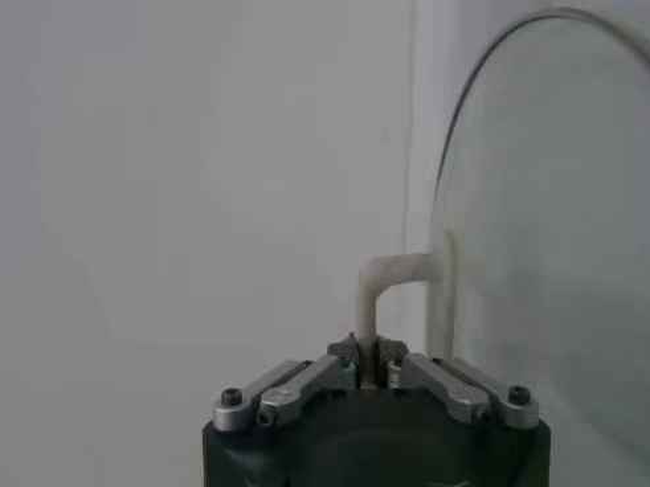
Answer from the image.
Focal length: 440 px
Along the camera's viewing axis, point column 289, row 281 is 19.9 in out.
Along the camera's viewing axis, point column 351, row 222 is 20.0 in out.
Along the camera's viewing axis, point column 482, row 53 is 12.3 in out.
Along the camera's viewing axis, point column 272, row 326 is 20.0 in out.
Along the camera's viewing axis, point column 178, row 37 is 18.6 in out.
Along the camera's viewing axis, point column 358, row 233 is 20.1 in out.
